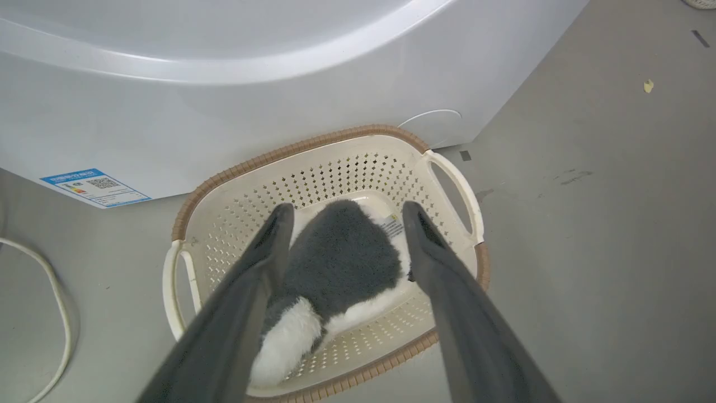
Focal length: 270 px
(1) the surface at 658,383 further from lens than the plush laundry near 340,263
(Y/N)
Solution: Y
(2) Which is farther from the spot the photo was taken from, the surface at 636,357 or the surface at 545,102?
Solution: surface at 545,102
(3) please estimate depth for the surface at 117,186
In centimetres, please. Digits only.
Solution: 37.6
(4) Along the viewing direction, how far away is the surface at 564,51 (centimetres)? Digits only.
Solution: 61.9
